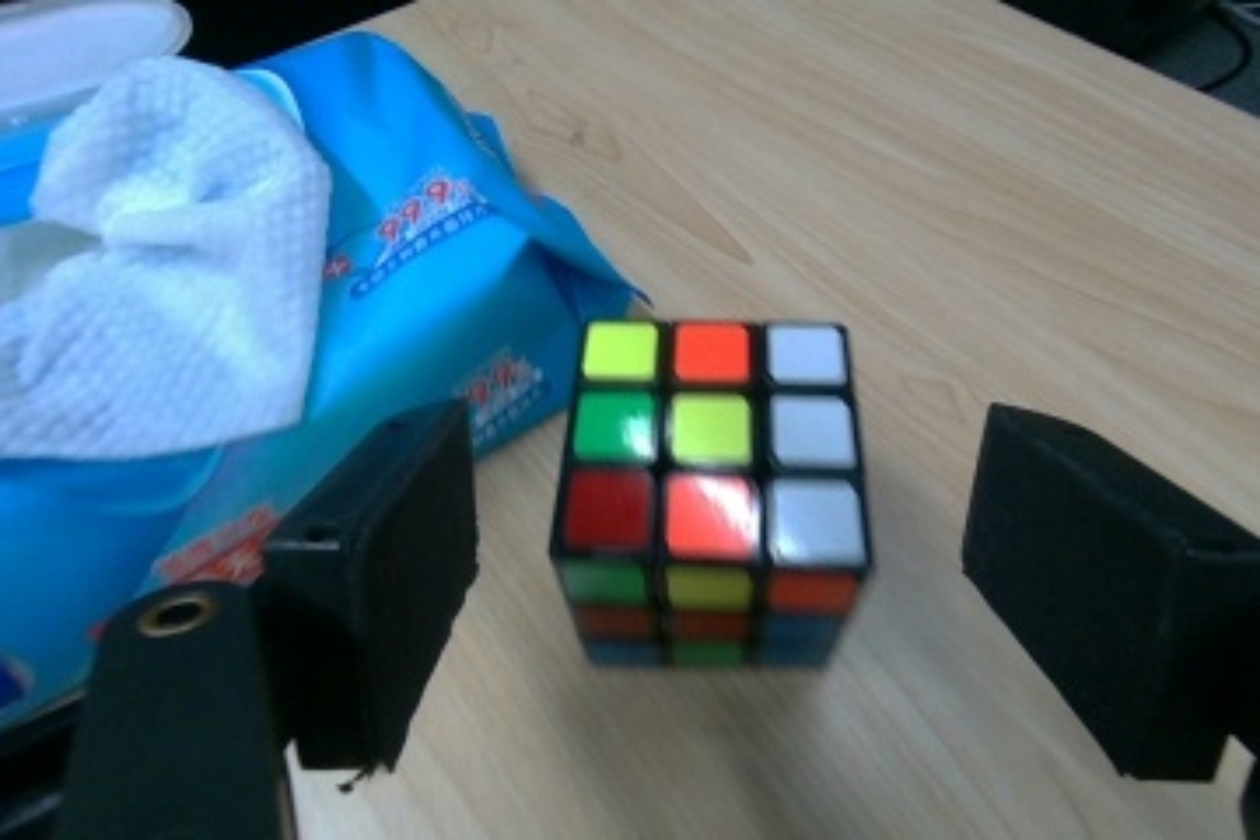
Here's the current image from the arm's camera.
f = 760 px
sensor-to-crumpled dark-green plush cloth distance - No crumpled dark-green plush cloth in view.
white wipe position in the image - (152,316)
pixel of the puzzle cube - (708,491)
